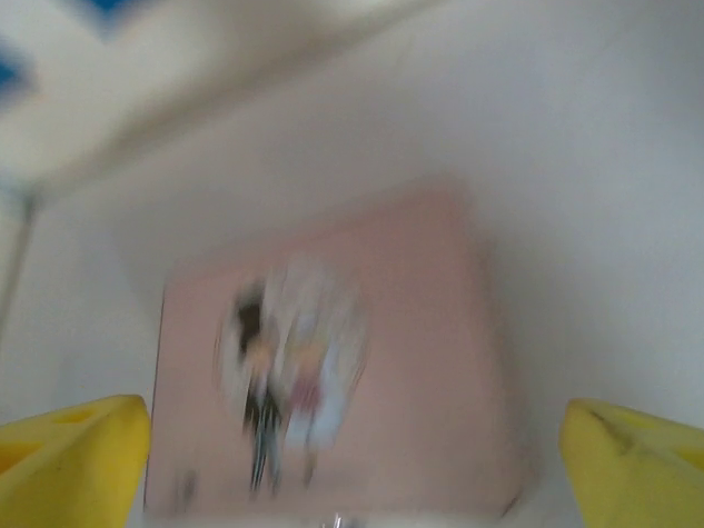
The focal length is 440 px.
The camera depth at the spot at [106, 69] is 531 mm.
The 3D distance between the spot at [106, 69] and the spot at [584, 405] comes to 624 mm.
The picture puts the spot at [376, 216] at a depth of 277 mm.
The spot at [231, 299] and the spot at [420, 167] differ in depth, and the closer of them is the spot at [231, 299].
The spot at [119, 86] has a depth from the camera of 555 mm.
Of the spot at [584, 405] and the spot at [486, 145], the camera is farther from the spot at [486, 145].
